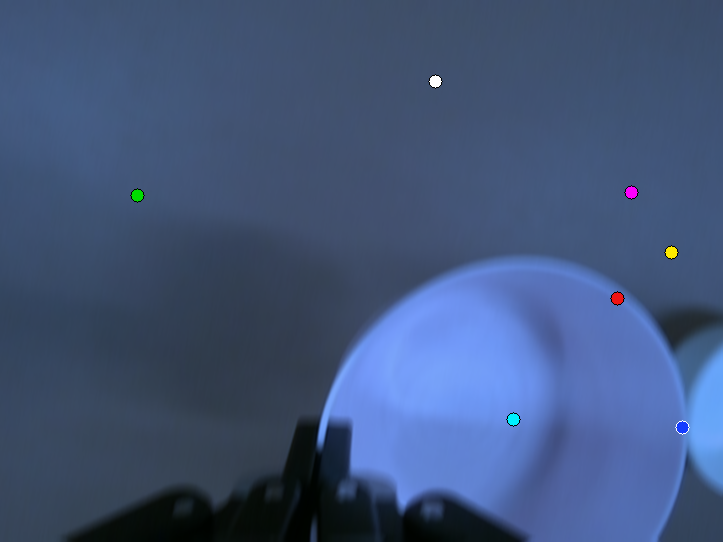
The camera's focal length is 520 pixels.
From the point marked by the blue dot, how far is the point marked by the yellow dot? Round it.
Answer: 23cm
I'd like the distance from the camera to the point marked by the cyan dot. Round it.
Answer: 20cm
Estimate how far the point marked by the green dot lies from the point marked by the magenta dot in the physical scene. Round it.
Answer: 32cm
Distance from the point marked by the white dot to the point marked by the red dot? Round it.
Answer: 21cm
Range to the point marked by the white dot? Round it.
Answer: 32cm
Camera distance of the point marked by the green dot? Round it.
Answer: 31cm
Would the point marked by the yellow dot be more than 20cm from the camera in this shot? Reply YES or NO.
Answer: YES
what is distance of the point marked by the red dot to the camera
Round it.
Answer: 16cm
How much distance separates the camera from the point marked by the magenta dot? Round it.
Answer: 35cm
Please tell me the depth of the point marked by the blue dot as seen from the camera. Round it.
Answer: 16cm
